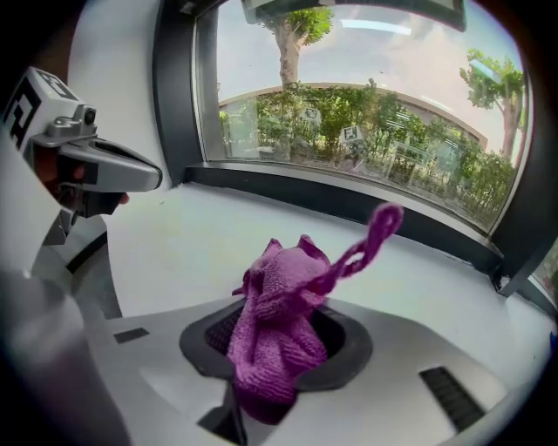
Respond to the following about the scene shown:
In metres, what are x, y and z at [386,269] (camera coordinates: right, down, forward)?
(0.135, 0.055, 0.136)

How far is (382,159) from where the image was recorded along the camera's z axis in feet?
0.67

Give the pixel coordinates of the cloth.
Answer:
[282,335]

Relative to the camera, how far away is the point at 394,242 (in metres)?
0.17

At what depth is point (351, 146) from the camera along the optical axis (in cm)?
22.1

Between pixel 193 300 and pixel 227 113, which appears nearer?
pixel 193 300

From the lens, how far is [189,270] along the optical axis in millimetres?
146

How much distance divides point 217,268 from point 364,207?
22.9 cm

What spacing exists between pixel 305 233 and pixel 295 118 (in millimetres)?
255

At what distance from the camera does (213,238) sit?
0.19 m

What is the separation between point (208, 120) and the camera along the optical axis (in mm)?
332

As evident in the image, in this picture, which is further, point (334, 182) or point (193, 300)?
point (334, 182)

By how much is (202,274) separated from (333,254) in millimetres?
166

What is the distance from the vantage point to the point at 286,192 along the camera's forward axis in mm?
247

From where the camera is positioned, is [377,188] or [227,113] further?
[227,113]

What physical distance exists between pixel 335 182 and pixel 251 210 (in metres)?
0.16

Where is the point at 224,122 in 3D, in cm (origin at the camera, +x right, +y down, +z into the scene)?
(-16.9, -31.8, 32.6)

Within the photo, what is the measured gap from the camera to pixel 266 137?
11.73 inches
